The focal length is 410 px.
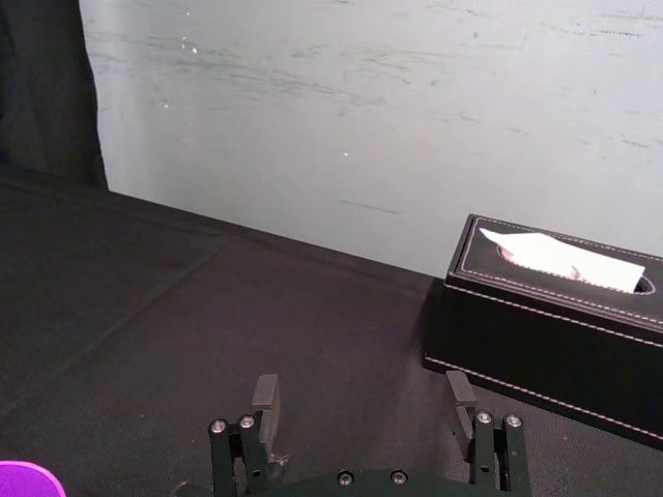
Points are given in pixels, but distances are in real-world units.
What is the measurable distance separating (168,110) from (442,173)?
569 mm

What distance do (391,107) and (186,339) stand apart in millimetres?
492

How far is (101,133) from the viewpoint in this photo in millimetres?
931

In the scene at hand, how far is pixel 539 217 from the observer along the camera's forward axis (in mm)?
649

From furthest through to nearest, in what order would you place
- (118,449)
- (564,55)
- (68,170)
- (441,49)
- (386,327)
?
(68,170)
(441,49)
(564,55)
(386,327)
(118,449)

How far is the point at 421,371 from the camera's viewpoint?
342 millimetres

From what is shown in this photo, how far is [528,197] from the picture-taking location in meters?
0.641

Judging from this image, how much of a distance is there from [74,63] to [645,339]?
901 millimetres

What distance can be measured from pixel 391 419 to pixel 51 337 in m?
0.287

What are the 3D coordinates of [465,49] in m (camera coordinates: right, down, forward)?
(0.188, -0.298, 0.585)

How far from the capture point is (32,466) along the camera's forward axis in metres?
0.159

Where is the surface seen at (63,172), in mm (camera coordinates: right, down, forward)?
(-535, -163, 795)

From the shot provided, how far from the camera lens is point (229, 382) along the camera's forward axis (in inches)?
12.36

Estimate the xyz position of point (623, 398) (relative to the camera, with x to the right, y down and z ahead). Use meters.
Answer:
(0.203, 0.101, 0.285)

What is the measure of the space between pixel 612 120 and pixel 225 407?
60.6 centimetres

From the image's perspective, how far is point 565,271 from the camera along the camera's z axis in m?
0.312

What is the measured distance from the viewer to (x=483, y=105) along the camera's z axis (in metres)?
0.608

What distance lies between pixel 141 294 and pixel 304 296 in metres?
0.160

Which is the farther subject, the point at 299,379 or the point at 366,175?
the point at 366,175

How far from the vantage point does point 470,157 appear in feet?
2.128

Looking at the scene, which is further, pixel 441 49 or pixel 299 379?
pixel 441 49

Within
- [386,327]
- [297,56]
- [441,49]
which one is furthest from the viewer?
[297,56]

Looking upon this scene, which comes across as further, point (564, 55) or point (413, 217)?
point (413, 217)
